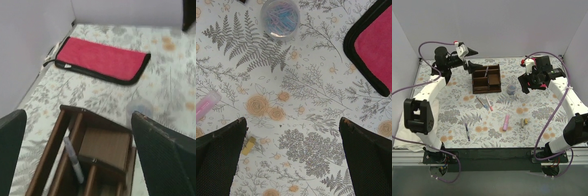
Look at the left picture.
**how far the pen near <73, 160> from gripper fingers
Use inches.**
7.7in

